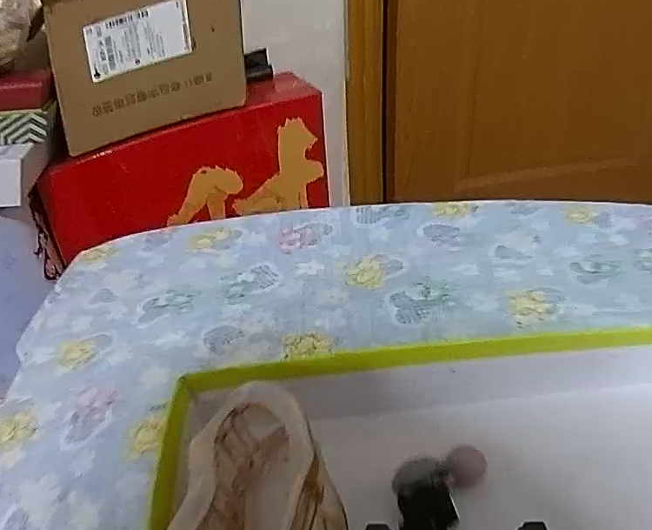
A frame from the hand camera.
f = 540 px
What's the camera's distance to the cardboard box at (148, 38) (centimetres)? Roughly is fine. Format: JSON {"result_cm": 61}
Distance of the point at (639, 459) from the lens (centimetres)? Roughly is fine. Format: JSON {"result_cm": 18}
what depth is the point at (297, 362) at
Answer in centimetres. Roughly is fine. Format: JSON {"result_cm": 20}
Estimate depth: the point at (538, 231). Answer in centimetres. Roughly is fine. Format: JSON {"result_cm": 33}
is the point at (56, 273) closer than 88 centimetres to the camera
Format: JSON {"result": true}
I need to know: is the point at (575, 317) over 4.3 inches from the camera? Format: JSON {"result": true}
